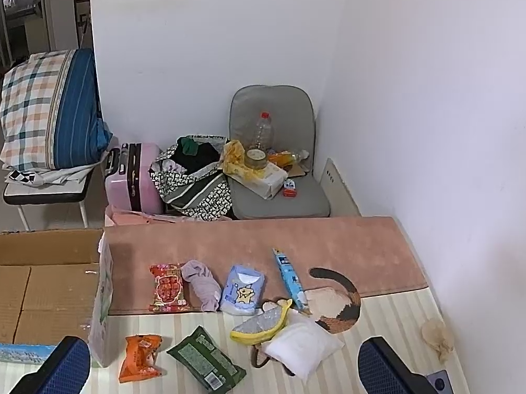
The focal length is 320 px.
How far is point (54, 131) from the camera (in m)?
1.104
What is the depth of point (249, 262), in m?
0.676
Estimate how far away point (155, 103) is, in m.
1.220
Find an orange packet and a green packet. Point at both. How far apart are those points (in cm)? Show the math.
Orange packet: pixel (140, 357), depth ~ 50.7 cm
Green packet: pixel (208, 362), depth ~ 52.4 cm
Difference across the image ~ 11.4 cm
Depth difference = 52.4 - 50.7 = 1.7 cm
Distance = sqrt(difference across the image**2 + depth difference**2) = sqrt(11.4**2 + 1.7**2) = 11.5 cm
